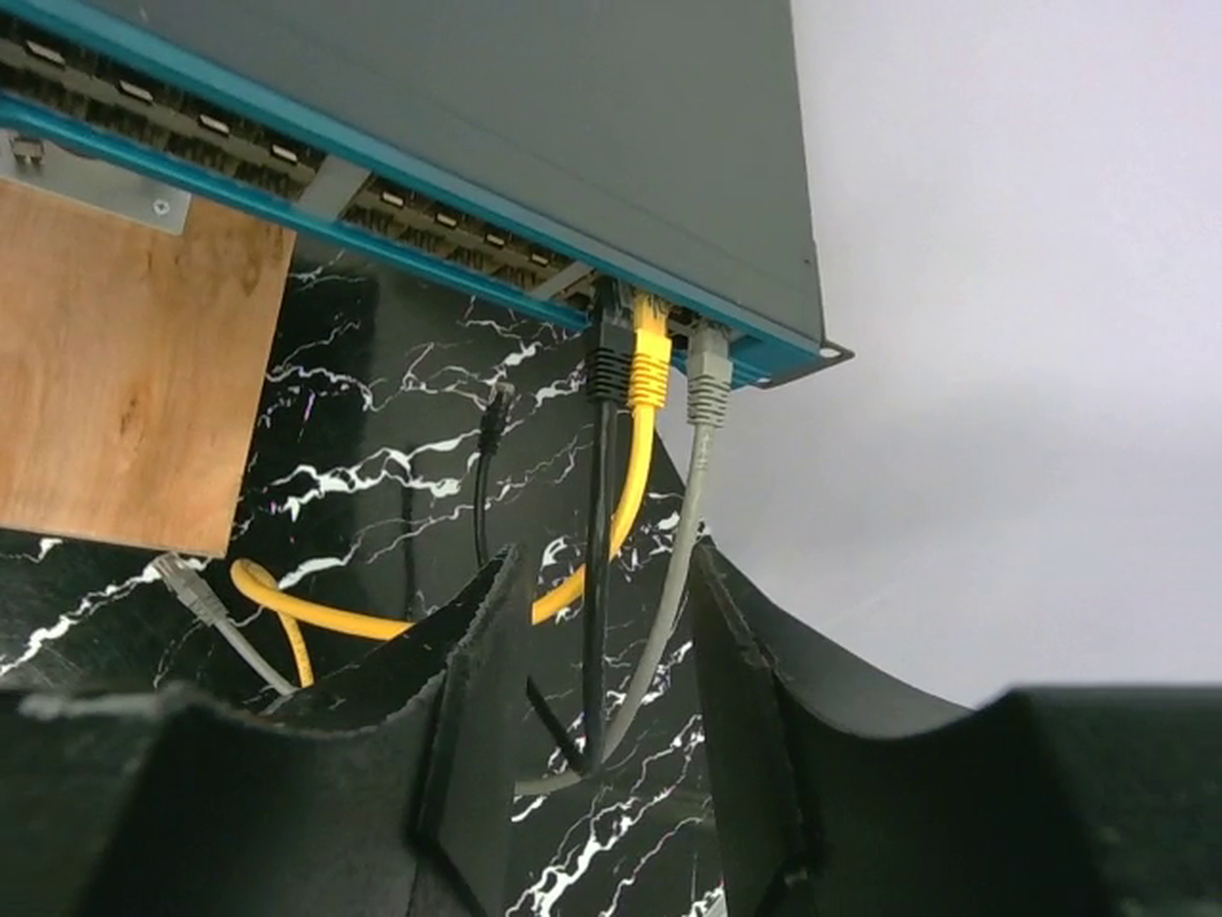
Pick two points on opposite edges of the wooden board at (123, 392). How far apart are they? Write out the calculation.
Physical size ~ 17.1 cm
Edges: (105, 539), (144, 228)
Apparent size = sqrt((144 - 105)**2 + (539 - 228)**2) = 313 px
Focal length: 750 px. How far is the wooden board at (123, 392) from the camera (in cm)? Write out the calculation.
Distance = focal length * physical size / apparent size = 750 * 17.1 / 313 = 41.0 cm
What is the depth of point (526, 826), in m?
0.469
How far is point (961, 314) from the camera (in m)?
0.404
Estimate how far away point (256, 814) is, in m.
0.044
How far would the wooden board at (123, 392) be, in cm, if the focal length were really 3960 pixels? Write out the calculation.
Distance = focal length * physical size / apparent size = 3960 * 17.1 / 313 = 216.3 cm
